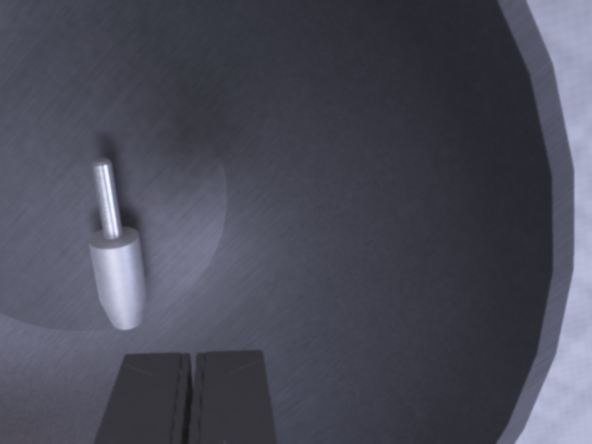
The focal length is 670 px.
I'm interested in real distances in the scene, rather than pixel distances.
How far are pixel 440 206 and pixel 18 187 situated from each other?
3.52 inches

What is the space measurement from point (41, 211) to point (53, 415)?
5.3cm

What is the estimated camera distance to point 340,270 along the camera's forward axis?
14.5cm

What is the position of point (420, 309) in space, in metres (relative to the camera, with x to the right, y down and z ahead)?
(0.024, 0.017, 0.133)

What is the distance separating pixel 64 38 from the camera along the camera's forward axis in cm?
13.0

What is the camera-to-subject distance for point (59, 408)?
163mm

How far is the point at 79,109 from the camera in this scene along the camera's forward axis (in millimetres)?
136

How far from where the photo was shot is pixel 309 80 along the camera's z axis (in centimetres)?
12.8

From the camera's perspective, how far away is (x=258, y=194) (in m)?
0.146

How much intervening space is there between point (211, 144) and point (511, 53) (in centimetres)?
7.0

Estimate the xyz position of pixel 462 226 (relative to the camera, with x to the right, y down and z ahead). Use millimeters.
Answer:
(29, 1, 120)

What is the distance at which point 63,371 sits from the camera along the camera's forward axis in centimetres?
16.4

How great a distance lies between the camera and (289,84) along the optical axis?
131 millimetres

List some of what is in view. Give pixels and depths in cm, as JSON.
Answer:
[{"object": "plug", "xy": [117, 256], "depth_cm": 14.0}, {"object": "bowl", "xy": [242, 198], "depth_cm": 14.6}]
